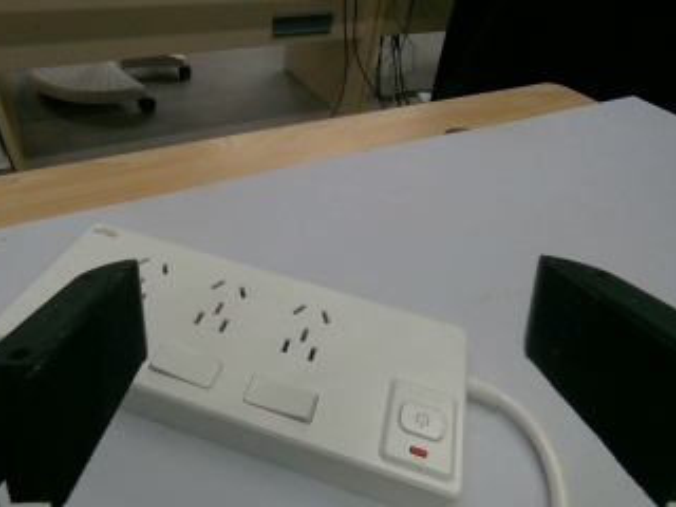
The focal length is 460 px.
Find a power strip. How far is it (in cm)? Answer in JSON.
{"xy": [260, 358], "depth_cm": 20.6}
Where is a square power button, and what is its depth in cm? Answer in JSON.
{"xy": [421, 419], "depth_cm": 18.8}
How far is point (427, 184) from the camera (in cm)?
37.1
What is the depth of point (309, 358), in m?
0.21
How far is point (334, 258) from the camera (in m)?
0.30
